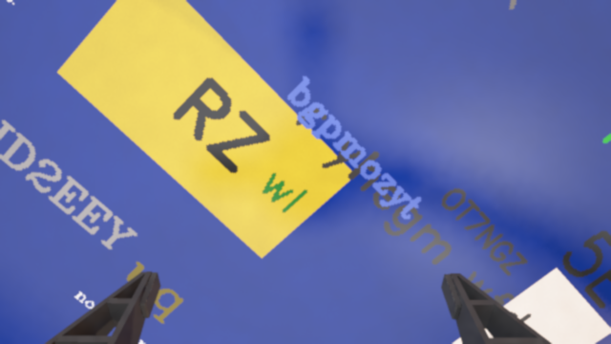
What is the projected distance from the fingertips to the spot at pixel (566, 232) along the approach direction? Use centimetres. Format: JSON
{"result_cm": 5.1}
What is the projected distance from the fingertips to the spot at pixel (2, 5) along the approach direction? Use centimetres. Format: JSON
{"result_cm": 8.3}
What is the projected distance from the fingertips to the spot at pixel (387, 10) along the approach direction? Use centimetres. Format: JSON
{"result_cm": 7.9}
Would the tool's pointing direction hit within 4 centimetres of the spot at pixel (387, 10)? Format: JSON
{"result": false}
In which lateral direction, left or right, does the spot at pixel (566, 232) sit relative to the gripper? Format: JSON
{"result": "right"}
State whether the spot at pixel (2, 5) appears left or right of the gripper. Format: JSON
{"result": "left"}
